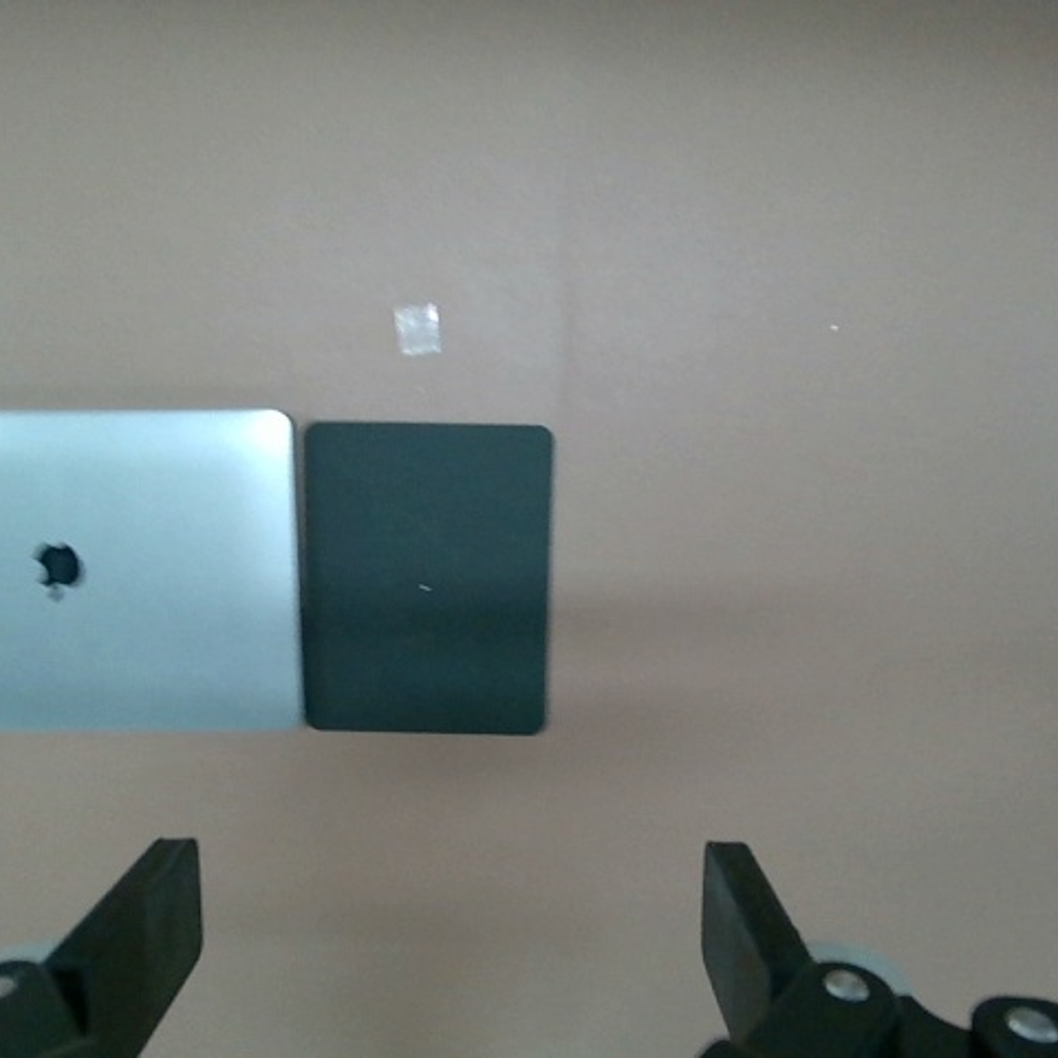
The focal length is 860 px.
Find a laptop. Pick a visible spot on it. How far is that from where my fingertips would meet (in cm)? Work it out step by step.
Where the fingertips would meet: at (453, 861), depth ≈ 16.4 cm
Laptop: at (51, 571), depth ≈ 55.4 cm
Forward = object depth − fingertip depth = 55.4 − 16.4 = 39.0 cm
Right of the fingertips ≈ -28.7 cm
Down from the fingertips ≈ -4.0 cm
Straight-line distance = √(forward² + right² + down²) = √(39.0² + (-28.7)² + (-4.0)²) = 48.6 cm
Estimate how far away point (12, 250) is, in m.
0.537
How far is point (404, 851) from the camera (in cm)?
59.0
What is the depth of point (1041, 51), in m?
0.518
